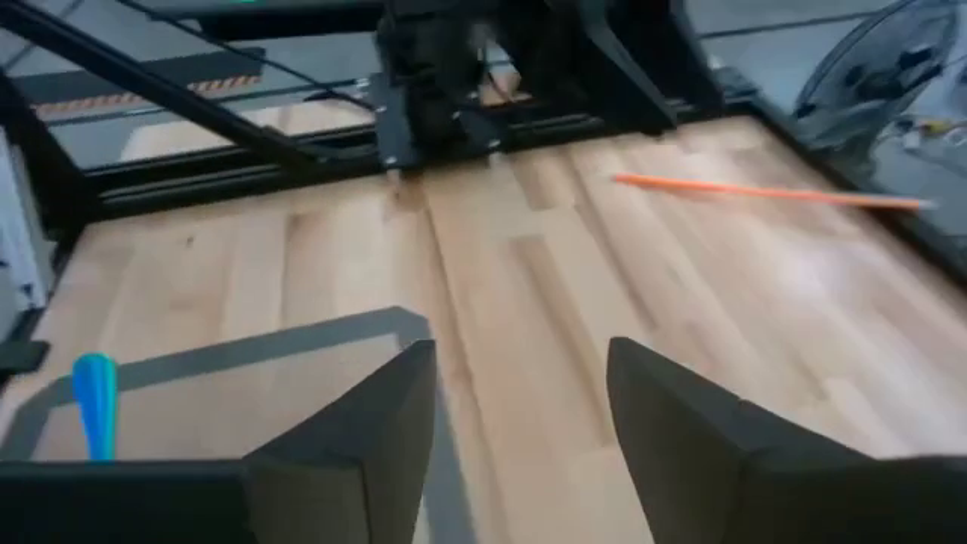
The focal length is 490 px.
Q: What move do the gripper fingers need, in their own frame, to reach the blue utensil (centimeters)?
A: left 20 centimetres; down 8 centimetres; forward 10 centimetres
